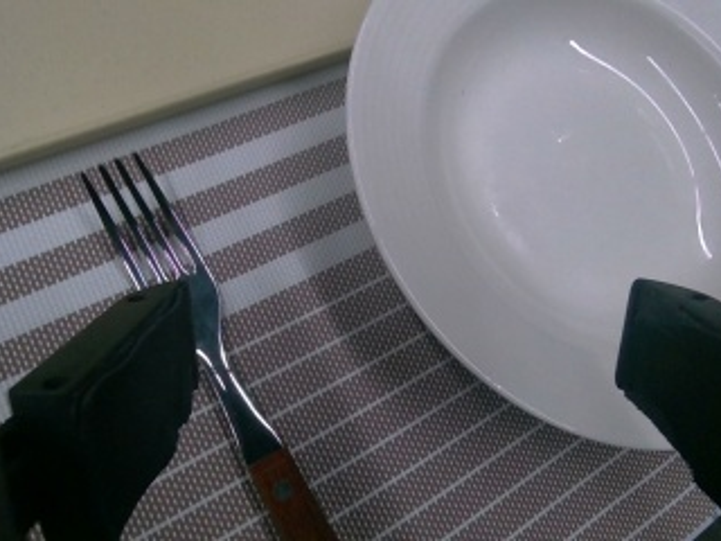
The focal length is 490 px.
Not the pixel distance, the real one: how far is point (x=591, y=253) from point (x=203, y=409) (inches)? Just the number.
6.4

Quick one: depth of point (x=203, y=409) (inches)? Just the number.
6.3

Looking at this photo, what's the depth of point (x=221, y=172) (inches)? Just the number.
7.1

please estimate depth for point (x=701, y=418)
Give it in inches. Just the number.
3.0

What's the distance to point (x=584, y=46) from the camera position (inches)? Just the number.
8.6

